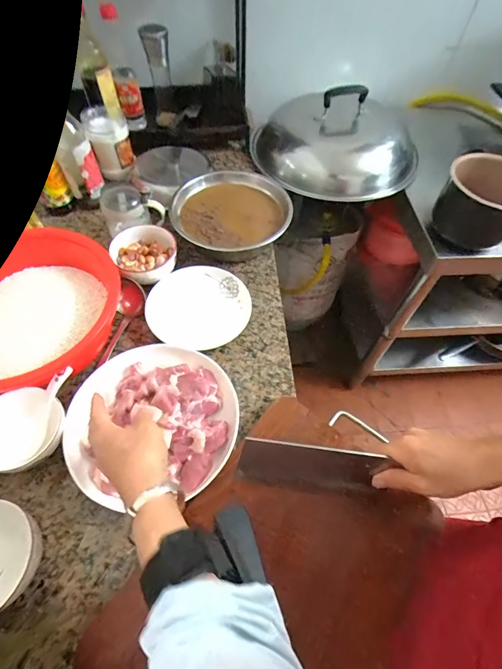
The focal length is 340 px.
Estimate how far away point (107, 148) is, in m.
0.740
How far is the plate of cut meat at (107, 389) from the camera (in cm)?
46.9
